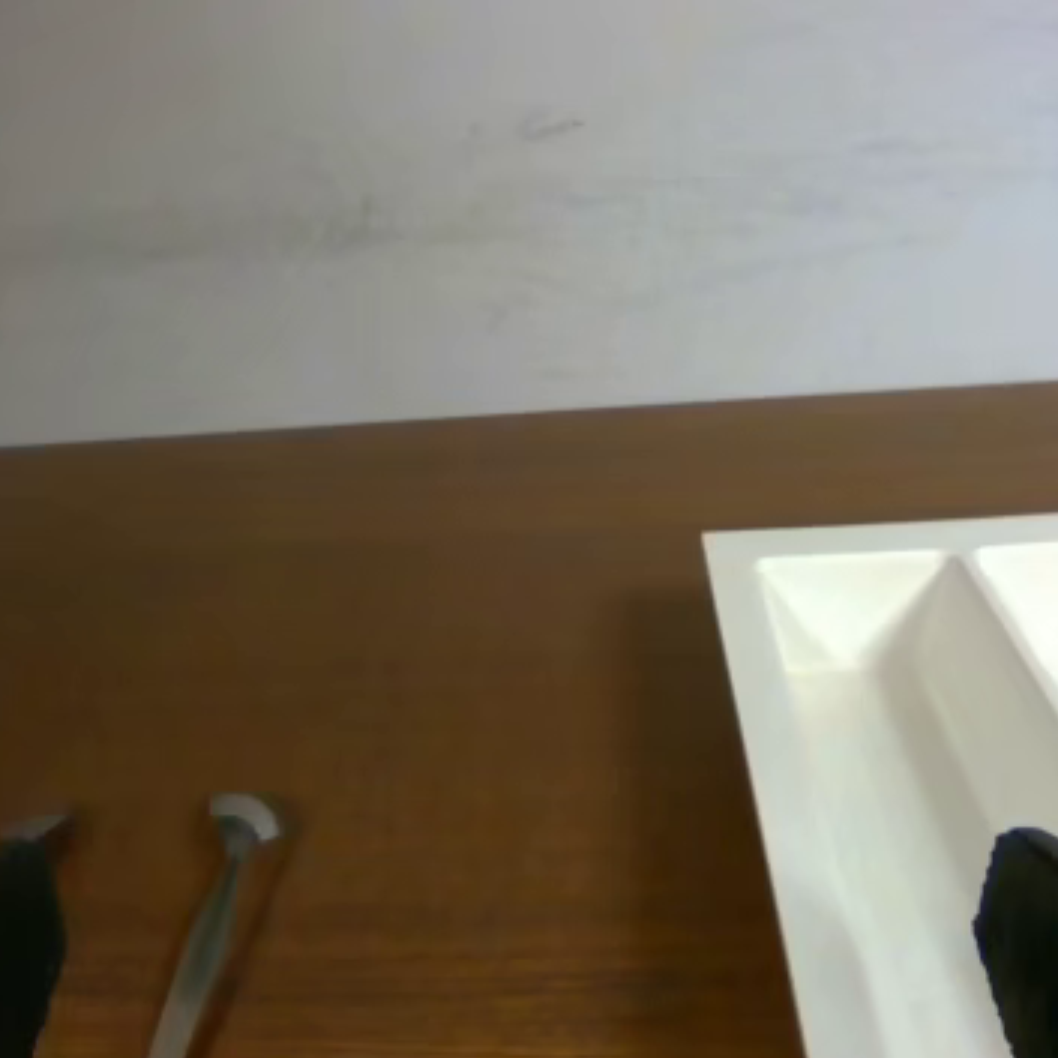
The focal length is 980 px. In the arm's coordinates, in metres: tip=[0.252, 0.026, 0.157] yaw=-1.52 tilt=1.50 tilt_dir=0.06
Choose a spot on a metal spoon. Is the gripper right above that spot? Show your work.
Metal spoon: pixel (247, 819)
Where the gripper would land: below the image
Error right in the image: about -0.111 m
Error up in the image: about 0.176 m
Image right, in the arm's axes = (cos(yaw), sin(yaw)) = (cos(-1.52), sin(-1.52)) = (0.051, -0.999)
Image up, in the arm's axes = (-sin(yaw), cos(yaw)) = (0.999, 0.051)
Move = error right * image right + error up * image up = -0.111 * (0.051, -0.999) + 0.176 * (0.999, 0.051) = (0.170, 0.120) m
Target = tip + move = (0.252, 0.026) + (0.170, 0.120) = (0.422, 0.146) m
Distance to move = sqrt(0.170^2 + 0.120^2) = 0.208 m
Lined up (within 0.02 m)? 0.208 >= 0.02, so no
